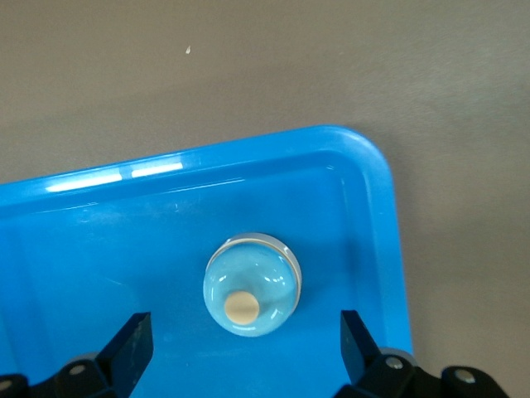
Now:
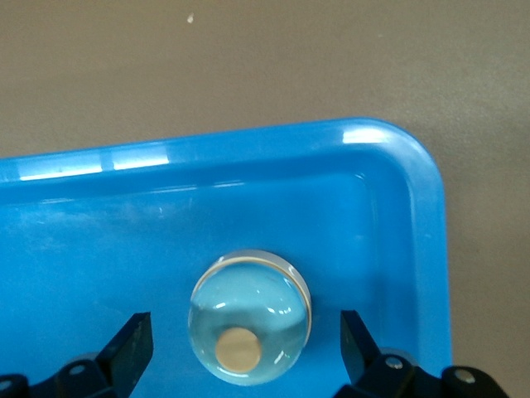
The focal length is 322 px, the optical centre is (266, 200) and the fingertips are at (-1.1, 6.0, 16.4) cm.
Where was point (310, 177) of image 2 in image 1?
[294, 171]
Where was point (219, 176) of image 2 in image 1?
[221, 176]
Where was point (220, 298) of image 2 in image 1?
[227, 271]
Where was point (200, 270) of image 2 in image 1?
[211, 251]
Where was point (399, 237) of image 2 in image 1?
[362, 215]
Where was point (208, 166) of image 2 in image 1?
[210, 169]
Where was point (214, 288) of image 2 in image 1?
[221, 263]
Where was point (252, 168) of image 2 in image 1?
[246, 168]
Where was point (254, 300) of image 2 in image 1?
[253, 271]
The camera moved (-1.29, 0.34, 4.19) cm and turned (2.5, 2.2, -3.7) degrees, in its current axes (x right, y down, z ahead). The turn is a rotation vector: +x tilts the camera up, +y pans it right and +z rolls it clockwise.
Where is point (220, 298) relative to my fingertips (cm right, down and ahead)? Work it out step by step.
Match in image 1: (227, 271)
Lens distortion: small, but the point shifts too little to triangulate reliably
Estimated depth ~ 14.5 cm
Right of the camera = (x - centre x) * depth / focal length = (220 - 266) * 14.5 / 322 = -2.1 cm
Down from the camera = (y - centre y) * depth / focal length = (298 - 200) * 14.5 / 322 = 4.4 cm
From the fingertips = (right, down, depth) - fingertips = (-2.1, 4.4, 14.5) - (-1.1, 6.0, 16.4) = (-1.0, -1.6, -1.9) cm
Between the fingers? maybe
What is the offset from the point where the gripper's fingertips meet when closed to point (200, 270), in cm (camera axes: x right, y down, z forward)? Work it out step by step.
Match in image 1: (211, 251)
Lens distortion: small
Without the rotation = (211, 251) rotated by (-2.5, -2.2, 3.7) degrees = (194, 262)
Parallax in y = 262 - 270 = -8 px, too small to triangulate
Estimated depth ~ 17.9 cm
Right of the camera = (x - centre x) * depth / focal length = (200 - 266) * 17.9 / 322 = -3.7 cm
Down from the camera = (y - centre y) * depth / focal length = (270 - 200) * 17.9 / 322 = 3.9 cm
From the fingertips = (right, down, depth) - fingertips = (-3.7, 3.9, 17.9) - (-1.1, 6.0, 16.4) = (-2.6, -2.1, 1.5) cm
Between the fingers? no
